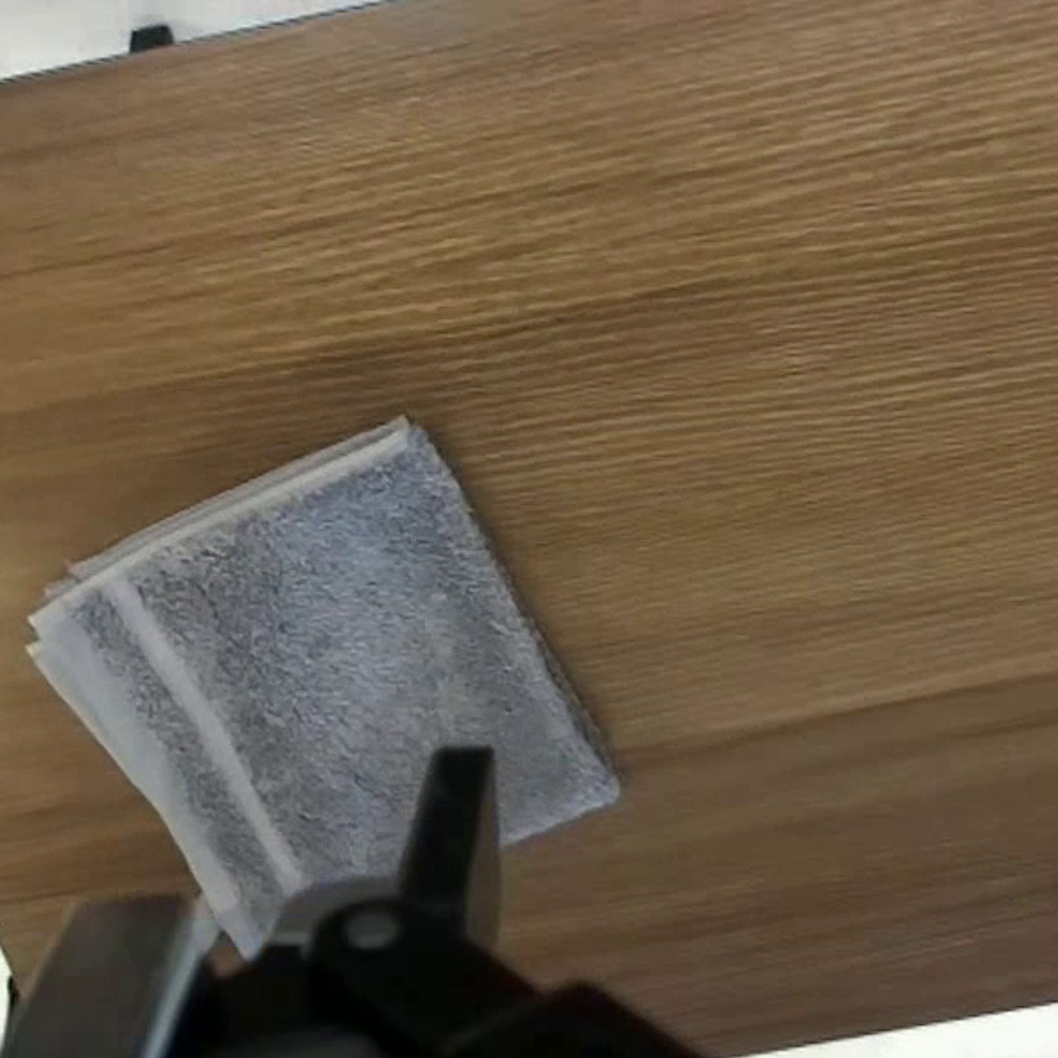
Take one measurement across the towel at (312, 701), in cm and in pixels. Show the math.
True size ~ 16.0 cm
Edges: (141, 793), (513, 595)
Apparent size = sqrt((513 - 141)**2 + (793 - 595)**2) = 421 px
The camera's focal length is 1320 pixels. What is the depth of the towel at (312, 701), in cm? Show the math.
Distance from the camera = focal length * true size / apparent size = 1320 * 16.0 / 421 = 50.2 cm
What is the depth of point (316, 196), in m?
0.440
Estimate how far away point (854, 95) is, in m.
0.430
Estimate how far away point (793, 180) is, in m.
0.439
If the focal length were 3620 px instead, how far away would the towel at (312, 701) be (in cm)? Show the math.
Distance from the camera = focal length * true size / apparent size = 3620 * 16.0 / 421 = 137.6 cm
